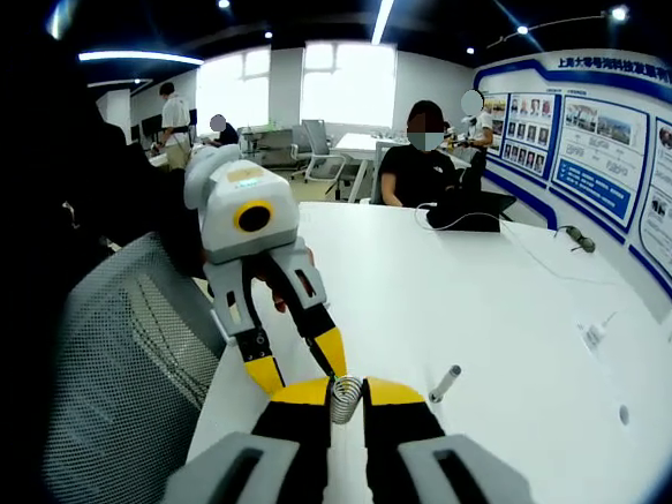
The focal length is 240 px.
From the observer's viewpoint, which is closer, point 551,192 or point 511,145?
point 551,192

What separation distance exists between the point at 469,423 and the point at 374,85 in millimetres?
4771

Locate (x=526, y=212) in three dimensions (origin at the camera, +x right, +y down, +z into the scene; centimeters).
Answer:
(237.0, -53.2, 233.3)

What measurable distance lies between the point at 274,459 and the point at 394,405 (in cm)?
4.9

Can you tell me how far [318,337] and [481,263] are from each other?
1.341ft

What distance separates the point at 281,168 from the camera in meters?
4.353

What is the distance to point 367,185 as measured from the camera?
2122mm

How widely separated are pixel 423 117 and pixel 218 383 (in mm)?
1280

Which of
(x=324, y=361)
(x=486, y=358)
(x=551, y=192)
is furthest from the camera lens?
(x=551, y=192)

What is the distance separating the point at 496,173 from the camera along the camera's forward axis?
3.000 m

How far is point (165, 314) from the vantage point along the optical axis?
218 millimetres

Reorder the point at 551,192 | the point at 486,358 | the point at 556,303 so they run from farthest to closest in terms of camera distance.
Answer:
the point at 551,192 > the point at 556,303 > the point at 486,358

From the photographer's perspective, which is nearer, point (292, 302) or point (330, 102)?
point (292, 302)

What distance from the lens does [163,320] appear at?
213mm

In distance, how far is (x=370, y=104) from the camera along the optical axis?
3851 millimetres

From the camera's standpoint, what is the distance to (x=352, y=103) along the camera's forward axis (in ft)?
12.664

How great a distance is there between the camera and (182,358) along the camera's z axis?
8.70 inches

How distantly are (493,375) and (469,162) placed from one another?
2.212m

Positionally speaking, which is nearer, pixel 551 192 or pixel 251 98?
pixel 551 192

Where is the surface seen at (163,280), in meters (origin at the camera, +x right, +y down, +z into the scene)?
(-0.194, 0.029, 0.220)

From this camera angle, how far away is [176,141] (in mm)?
2042

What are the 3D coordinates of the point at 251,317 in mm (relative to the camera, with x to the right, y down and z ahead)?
(-63, 48, 168)

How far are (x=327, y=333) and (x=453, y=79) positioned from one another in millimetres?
5143
